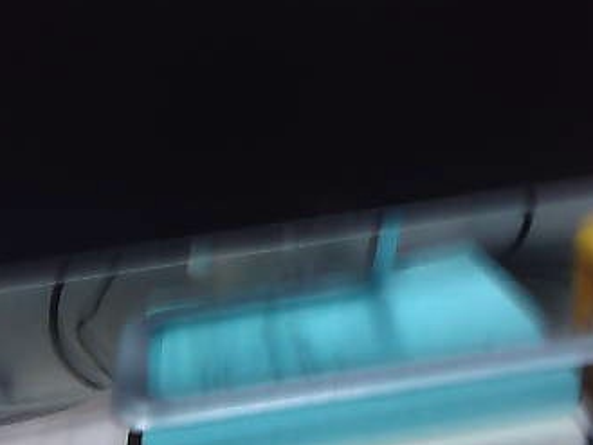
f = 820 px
The camera sees the surface at [565, 31] at a depth of 0.482 m.
The depth of the surface at [377, 184] is 0.491 m.
From the surface at [377, 184] to the surface at [202, 388] it is 0.162 m.
From the viewpoint of this photo, the surface at [130, 395] is 0.488 m away.
In this image, the surface at [386, 260] is behind the surface at [202, 388] by roughly 0.135 m.
